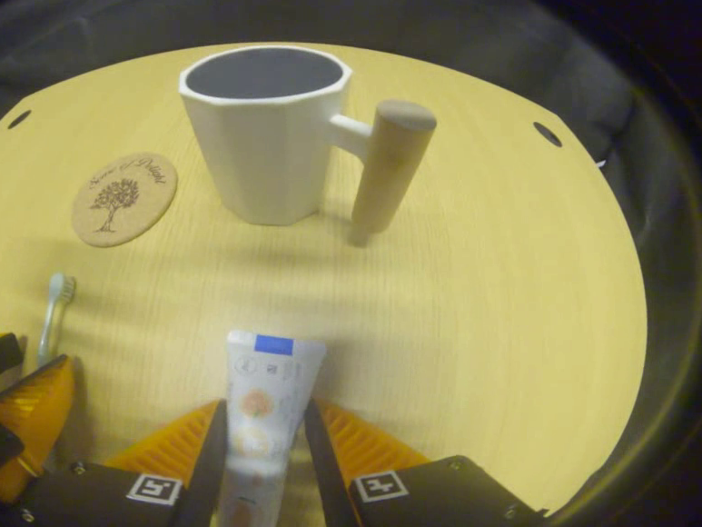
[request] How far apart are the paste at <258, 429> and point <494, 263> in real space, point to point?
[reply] The paste at <258, 429> and point <494, 263> are 207 millimeters apart.
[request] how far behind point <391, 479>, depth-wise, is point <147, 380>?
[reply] Measured from the camera, point <147, 380> sits behind point <391, 479> by 66 millimeters.
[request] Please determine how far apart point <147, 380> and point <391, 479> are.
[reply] The Euclidean distance from point <147, 380> to point <391, 479> measures 151 millimeters.
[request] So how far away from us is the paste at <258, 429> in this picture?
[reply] The distance from the camera to the paste at <258, 429> is 107 millimeters.
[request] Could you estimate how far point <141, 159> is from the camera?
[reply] Seen from the camera, point <141, 159> lies at a depth of 191 millimeters.
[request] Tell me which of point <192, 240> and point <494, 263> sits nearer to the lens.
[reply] Of the two, point <192, 240> and point <494, 263>, the one nearest the camera is point <192, 240>.
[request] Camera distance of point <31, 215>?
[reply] Point <31, 215> lies at roughly 144 millimeters from the camera.
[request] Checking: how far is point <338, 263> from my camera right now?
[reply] The distance from the camera to point <338, 263> is 188 millimeters.
